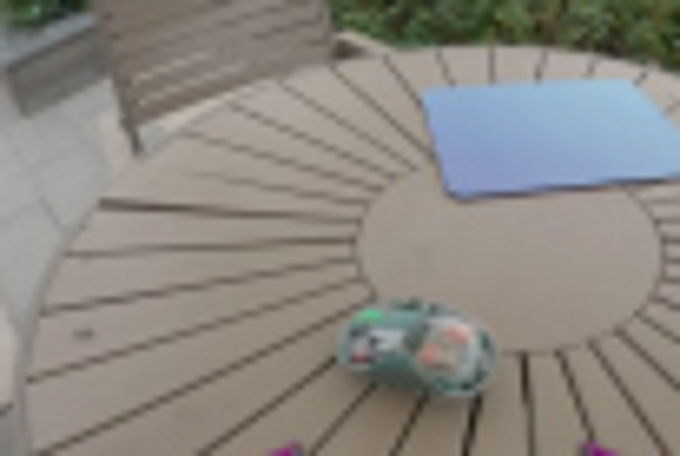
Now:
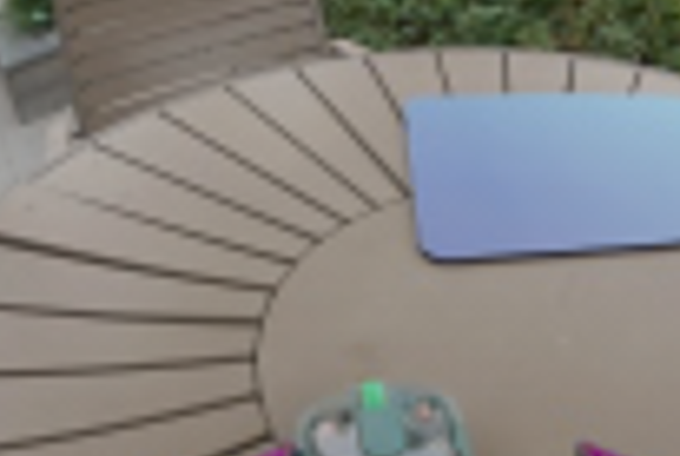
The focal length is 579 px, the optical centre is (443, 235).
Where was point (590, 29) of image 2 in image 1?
[563, 5]
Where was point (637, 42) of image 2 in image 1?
[605, 16]
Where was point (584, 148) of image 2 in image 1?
[550, 122]
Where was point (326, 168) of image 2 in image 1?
[374, 143]
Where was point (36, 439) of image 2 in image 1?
[215, 322]
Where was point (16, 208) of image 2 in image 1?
[135, 183]
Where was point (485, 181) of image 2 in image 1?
[484, 148]
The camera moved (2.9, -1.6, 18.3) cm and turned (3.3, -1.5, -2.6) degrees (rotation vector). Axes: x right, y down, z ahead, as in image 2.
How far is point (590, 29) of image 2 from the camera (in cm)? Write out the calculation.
Match in image 1: (563, 5)
Lens distortion: too large to triangulate
Estimated depth ≈ 179.2 cm
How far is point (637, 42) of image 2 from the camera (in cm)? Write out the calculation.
Match in image 1: (605, 16)
Lens distortion: too large to triangulate
Estimated depth ≈ 171.0 cm
